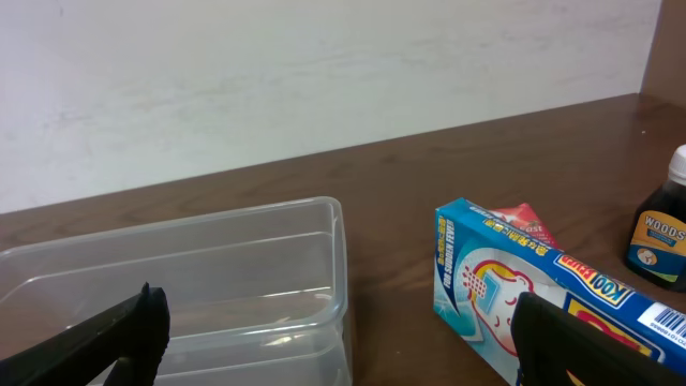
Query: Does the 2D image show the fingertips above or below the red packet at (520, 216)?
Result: below
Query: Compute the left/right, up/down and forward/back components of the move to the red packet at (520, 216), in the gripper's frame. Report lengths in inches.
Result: right 6.7 in, down 3.4 in, forward 8.7 in
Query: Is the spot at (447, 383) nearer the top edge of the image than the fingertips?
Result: nope
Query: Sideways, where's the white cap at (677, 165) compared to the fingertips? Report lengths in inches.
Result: right 9.1 in
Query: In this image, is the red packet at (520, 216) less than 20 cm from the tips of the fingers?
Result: nope
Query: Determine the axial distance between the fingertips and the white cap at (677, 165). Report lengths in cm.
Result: ~15.3 cm
